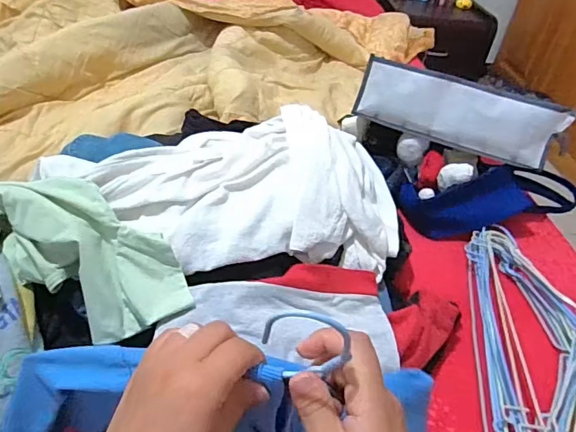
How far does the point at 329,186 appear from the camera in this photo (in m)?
0.582

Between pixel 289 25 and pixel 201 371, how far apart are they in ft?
3.926

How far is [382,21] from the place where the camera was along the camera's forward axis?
1.639 meters

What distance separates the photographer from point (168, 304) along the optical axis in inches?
20.04

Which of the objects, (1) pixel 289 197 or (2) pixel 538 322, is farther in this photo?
(2) pixel 538 322

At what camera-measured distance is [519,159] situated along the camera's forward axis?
2.865ft

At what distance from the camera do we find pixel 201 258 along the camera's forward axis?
547mm

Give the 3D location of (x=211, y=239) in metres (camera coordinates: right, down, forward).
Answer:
(-0.090, 0.027, 0.553)

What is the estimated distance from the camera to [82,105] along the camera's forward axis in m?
1.093

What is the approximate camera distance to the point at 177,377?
0.956 feet

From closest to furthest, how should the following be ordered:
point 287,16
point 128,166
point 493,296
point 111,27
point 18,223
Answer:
point 18,223 → point 128,166 → point 493,296 → point 111,27 → point 287,16

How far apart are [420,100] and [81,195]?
2.050ft

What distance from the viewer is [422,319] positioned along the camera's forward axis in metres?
0.606

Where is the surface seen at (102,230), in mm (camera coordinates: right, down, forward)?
(-206, 16, 517)

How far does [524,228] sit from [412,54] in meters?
0.858

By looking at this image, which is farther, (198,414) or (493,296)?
(493,296)

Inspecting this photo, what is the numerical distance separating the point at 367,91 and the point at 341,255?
41.9 cm

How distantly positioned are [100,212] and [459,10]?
2.392m

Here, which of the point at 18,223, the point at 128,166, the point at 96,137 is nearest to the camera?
the point at 18,223

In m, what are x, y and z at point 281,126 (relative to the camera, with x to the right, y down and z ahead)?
(-0.009, -0.122, 0.632)

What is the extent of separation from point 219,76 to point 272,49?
32.6 centimetres

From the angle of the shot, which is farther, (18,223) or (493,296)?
(493,296)

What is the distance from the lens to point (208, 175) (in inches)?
22.56
